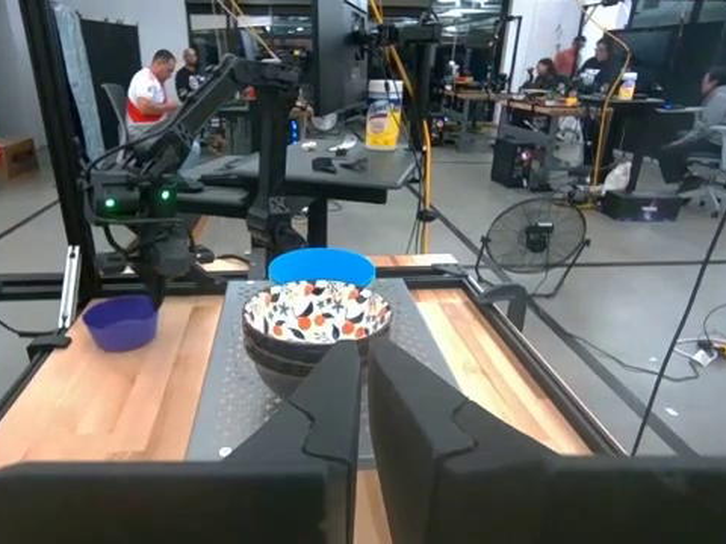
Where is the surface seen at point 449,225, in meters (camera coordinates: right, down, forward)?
(0.669, -0.359, 3.909)

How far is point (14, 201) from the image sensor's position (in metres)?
4.057

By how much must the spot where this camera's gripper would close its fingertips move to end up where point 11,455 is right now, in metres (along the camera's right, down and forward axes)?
(-0.405, 0.193, 0.415)

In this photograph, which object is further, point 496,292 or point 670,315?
point 670,315

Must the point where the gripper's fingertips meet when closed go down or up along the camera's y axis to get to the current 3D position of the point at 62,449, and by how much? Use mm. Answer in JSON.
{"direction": "down", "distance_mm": 190}

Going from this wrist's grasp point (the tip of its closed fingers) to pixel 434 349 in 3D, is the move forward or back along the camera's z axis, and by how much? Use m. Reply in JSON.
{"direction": "forward", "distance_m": 0.398}

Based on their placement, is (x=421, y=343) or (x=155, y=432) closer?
(x=421, y=343)

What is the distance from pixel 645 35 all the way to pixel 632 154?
1.184 metres

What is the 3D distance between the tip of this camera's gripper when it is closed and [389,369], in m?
0.022

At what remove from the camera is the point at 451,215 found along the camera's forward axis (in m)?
4.207

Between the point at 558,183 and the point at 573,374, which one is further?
the point at 558,183

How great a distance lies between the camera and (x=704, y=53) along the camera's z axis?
15.858 feet

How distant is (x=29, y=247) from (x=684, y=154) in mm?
5418

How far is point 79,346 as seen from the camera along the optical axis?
736 millimetres

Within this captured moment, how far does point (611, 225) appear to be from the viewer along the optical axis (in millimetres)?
4266

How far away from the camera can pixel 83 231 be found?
0.837 metres

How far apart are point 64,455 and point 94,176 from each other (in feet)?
1.218

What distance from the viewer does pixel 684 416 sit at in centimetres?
204.9

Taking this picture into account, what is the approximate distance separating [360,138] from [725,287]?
2.712 metres

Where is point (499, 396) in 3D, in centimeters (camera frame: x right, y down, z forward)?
(18.7, 17.2, 69.1)

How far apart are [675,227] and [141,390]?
4.656m

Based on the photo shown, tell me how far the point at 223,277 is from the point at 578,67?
17.913 ft

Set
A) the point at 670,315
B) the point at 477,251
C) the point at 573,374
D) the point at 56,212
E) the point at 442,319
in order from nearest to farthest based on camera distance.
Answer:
the point at 442,319
the point at 573,374
the point at 670,315
the point at 477,251
the point at 56,212

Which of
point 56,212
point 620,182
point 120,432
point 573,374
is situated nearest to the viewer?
point 120,432

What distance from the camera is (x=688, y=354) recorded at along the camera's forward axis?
249.0 centimetres

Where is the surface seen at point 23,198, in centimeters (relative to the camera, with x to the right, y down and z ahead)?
(-308.1, -66.8, 416.1)

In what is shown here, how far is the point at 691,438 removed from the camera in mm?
1930
